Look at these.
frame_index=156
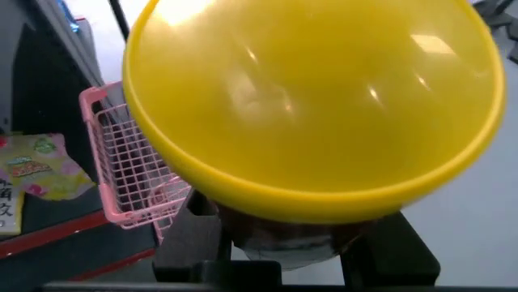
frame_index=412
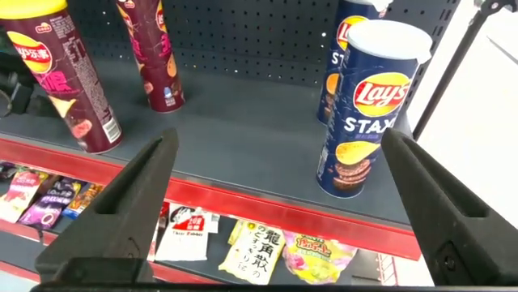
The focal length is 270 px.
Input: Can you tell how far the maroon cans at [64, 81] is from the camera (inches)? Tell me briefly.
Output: The depth is 13.0 inches.
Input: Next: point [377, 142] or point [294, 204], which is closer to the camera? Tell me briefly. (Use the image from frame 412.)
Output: I'd say point [377, 142].
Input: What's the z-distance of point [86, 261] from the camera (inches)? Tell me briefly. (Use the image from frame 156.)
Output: Point [86, 261] sits about 37.5 inches away.
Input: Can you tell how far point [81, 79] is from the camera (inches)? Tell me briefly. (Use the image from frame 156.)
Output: 26.5 inches.
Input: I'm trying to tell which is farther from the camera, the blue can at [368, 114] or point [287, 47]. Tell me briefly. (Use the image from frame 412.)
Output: Point [287, 47] lies farther out.
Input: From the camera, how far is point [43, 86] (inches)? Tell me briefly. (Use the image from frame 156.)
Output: Around 25.7 inches.
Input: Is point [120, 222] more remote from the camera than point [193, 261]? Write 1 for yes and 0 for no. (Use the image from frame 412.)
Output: 0
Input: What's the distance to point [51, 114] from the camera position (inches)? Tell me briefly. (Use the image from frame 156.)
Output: About 28.5 inches from the camera.
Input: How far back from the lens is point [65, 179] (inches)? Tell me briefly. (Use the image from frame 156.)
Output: Maybe 24.2 inches.
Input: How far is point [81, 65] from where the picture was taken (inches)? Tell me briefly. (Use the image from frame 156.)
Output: Close to 26.4 inches.
